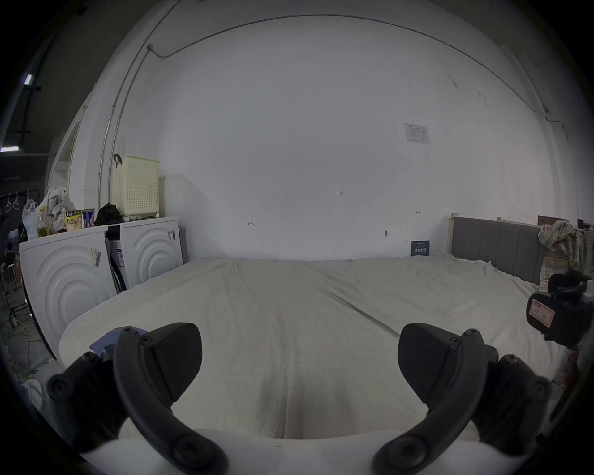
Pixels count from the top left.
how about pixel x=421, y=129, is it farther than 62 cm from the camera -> yes
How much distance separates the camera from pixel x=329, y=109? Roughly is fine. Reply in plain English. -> Relative to the camera, pixel x=329, y=109 sits at a depth of 107 cm.
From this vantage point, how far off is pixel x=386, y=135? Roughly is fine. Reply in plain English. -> The estimated depth of pixel x=386, y=135 from the camera is 106 cm.
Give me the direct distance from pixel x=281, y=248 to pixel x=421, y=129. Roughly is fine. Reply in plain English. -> Taking depth into account, pixel x=281, y=248 and pixel x=421, y=129 are 148 cm apart.
